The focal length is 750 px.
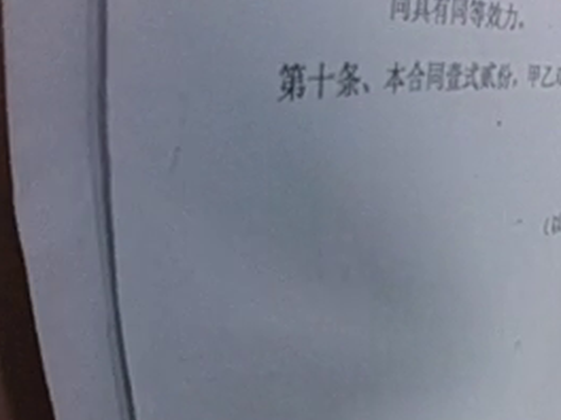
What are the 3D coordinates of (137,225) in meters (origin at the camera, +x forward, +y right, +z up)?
(0.079, -0.015, -0.002)

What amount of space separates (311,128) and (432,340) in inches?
1.63

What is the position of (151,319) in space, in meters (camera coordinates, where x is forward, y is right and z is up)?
(0.082, -0.014, -0.012)

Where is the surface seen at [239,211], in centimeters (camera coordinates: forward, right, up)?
(8.6, -0.5, 0.0)

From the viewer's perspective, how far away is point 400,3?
9.4 centimetres

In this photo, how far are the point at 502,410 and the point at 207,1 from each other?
90mm

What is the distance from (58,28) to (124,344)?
34 millimetres

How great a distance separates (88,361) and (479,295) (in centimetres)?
6.4

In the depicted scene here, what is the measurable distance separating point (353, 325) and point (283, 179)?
0.024 metres

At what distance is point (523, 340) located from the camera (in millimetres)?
127

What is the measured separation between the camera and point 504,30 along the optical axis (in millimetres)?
106

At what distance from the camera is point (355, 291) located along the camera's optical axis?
0.328 feet

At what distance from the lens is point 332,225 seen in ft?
0.313

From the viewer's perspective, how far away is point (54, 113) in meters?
0.072

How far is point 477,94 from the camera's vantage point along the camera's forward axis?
0.347ft

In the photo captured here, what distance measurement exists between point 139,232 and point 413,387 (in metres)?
0.054

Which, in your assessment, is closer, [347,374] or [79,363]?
[79,363]

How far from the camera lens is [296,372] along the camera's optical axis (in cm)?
9.6

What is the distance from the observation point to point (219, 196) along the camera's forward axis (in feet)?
0.276
